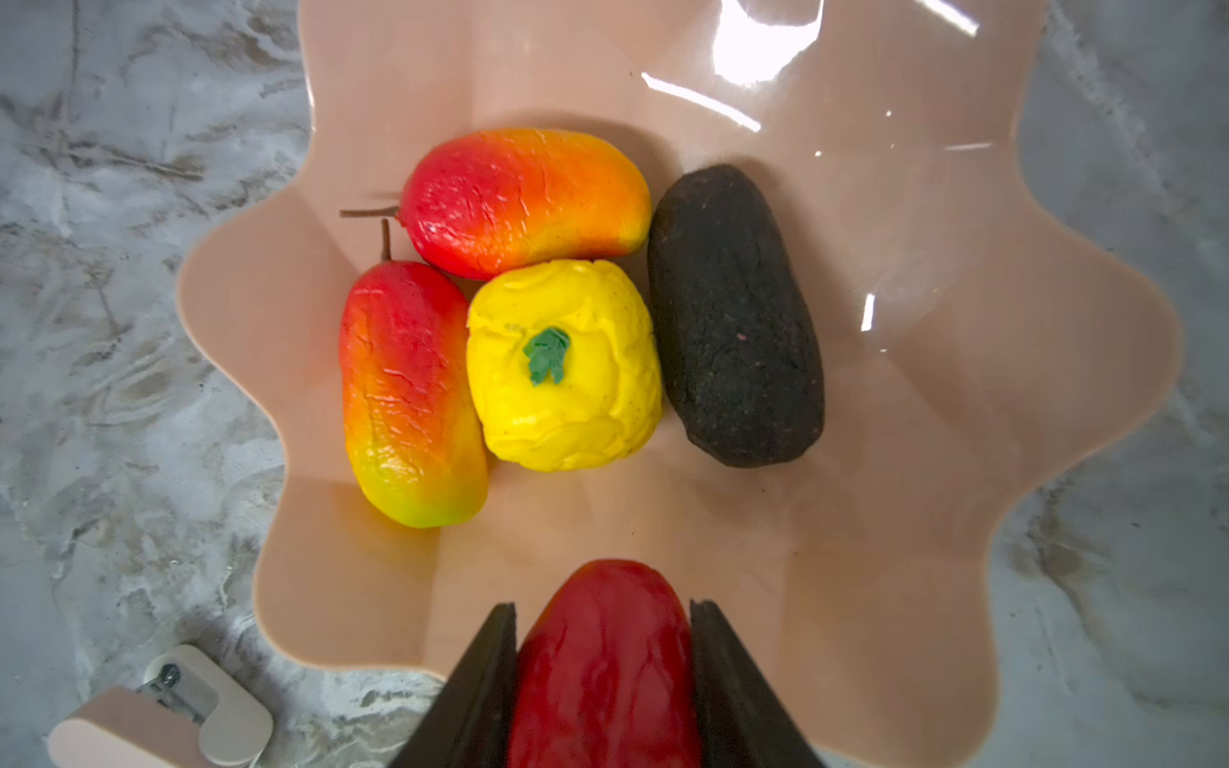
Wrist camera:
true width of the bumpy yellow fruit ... 55mm.
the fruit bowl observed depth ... 117mm.
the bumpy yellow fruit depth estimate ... 117mm.
